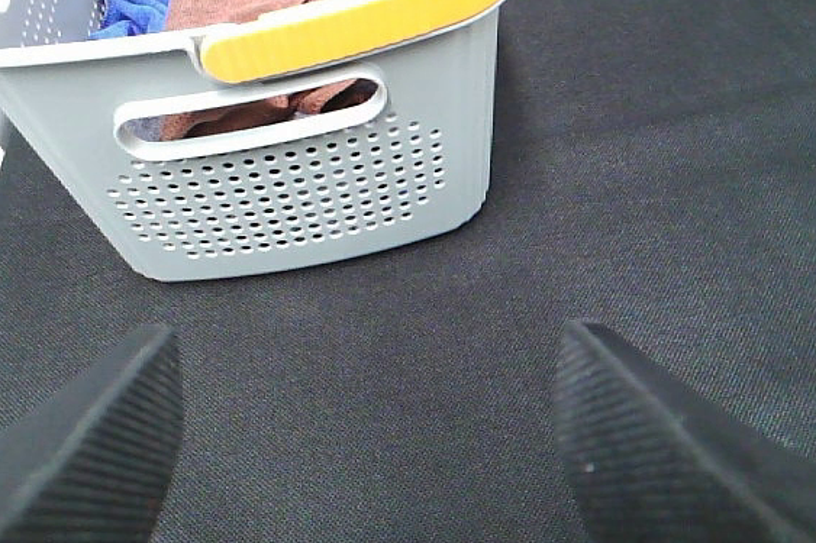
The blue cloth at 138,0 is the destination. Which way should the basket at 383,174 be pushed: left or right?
Left.
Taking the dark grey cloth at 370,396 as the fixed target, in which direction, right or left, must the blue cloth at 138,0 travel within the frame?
Right.
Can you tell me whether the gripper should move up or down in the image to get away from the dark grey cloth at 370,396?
Up.
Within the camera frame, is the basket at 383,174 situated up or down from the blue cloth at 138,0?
Down.
